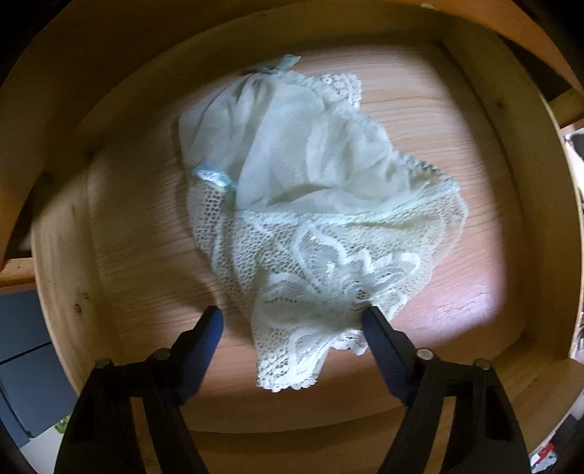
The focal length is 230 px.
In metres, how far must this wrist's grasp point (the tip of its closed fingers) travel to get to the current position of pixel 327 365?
0.053

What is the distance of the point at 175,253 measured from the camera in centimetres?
13.2

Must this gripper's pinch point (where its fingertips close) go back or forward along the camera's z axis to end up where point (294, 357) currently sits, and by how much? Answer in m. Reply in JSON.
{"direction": "back", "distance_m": 0.028}

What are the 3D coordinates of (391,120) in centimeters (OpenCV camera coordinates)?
(6.7, -8.7, 11.9)

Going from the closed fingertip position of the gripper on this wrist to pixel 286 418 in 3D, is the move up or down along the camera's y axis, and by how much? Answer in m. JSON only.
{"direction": "down", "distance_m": 0.102}

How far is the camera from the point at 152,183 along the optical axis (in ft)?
0.416

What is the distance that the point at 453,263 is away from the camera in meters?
0.122

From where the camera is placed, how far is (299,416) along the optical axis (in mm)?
147

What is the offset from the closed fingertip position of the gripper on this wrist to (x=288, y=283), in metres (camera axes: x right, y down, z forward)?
(-0.001, -0.020, -0.026)

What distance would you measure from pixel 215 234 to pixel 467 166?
0.172 metres

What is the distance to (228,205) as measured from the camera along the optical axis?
10.9 cm

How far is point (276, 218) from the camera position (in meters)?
0.103

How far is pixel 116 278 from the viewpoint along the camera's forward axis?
0.453 ft

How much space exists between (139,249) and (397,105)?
0.207 meters

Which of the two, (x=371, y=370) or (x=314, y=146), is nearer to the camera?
(x=314, y=146)

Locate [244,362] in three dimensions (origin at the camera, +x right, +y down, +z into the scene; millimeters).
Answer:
(-33, 78, 142)

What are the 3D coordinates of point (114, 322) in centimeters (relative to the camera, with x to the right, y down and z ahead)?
(-15.2, 6.0, 14.1)

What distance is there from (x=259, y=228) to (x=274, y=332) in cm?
5.1

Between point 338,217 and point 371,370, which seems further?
point 371,370

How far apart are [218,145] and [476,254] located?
183 millimetres

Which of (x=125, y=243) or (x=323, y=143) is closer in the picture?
(x=323, y=143)

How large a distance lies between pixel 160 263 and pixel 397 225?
0.146 meters

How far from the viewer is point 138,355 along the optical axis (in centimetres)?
14.5

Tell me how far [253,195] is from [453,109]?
0.163 meters

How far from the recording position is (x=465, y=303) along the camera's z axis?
0.415 feet
